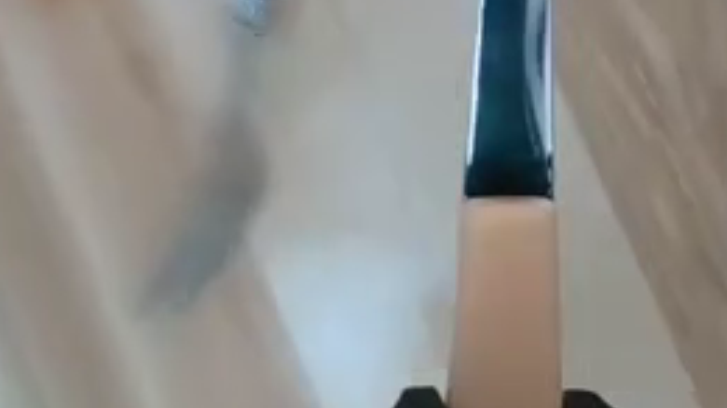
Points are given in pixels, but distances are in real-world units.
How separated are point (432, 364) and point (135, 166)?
0.090 metres

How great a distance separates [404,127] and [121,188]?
0.245 ft

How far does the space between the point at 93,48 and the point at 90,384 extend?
0.086 meters

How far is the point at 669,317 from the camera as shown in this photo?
0.658ft

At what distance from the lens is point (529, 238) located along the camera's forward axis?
0.099 metres

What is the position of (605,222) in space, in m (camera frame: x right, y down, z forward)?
(0.056, 0.004, 0.205)

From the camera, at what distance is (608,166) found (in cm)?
20.5

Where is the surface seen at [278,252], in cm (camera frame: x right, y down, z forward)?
(-2.1, 1.2, 22.4)

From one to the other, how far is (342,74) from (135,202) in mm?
62

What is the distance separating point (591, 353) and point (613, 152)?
0.152ft

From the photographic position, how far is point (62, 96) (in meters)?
0.240

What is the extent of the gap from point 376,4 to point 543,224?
13.1cm

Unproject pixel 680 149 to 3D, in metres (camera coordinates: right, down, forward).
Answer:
(0.072, -0.012, 0.201)

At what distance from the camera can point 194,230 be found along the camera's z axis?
0.230 metres

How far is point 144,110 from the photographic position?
234 mm

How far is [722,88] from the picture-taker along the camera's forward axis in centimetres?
19.9

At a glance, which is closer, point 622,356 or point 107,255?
point 622,356

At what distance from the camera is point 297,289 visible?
22.3 centimetres

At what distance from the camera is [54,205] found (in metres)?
0.240

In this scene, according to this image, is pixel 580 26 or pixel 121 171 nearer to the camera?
pixel 580 26
